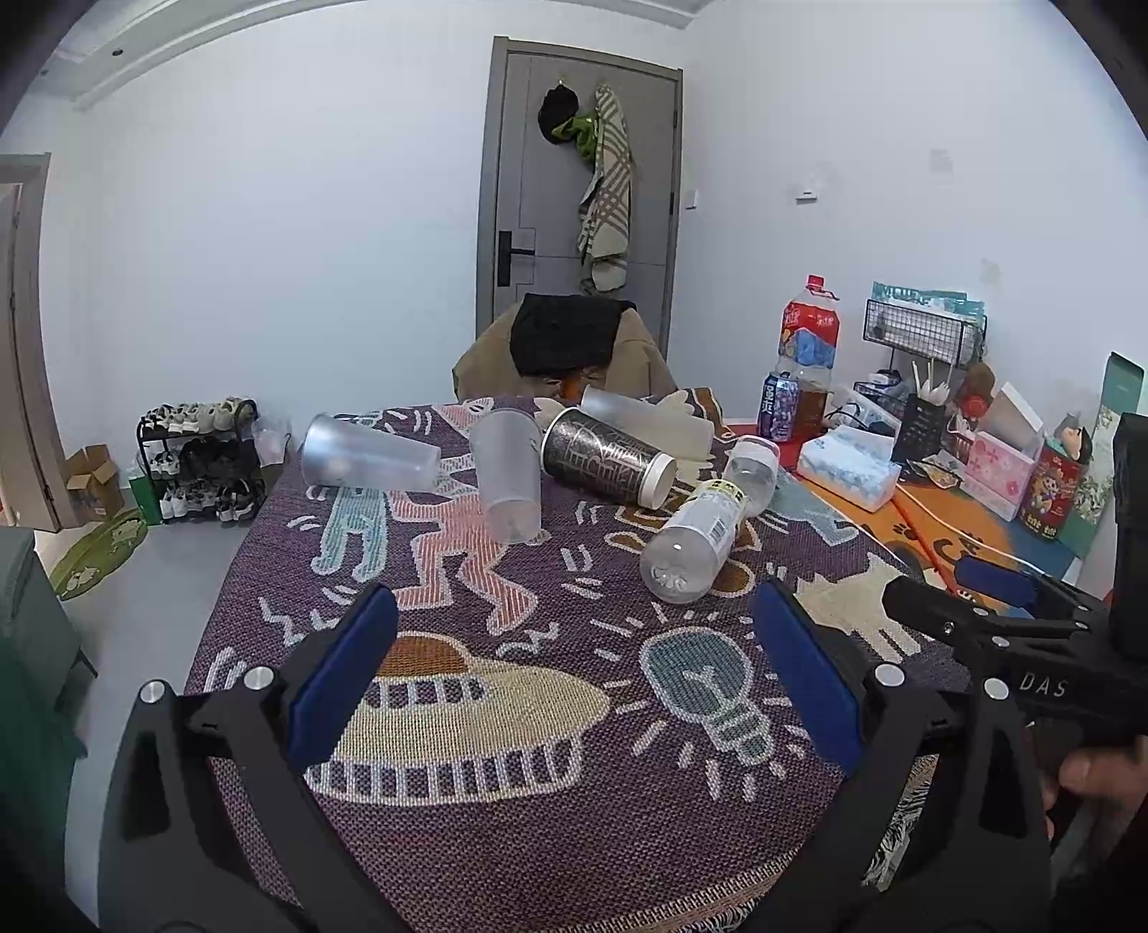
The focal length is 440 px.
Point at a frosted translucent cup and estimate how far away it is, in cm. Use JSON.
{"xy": [504, 442], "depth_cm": 46.5}
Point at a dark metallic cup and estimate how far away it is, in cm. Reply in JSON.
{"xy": [592, 455], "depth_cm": 47.8}
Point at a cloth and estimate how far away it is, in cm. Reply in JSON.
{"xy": [603, 237], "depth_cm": 162.6}
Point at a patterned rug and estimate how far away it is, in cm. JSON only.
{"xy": [564, 749], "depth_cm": 22.4}
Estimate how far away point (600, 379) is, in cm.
114.4
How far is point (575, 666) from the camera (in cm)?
28.6
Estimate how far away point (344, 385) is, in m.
1.724
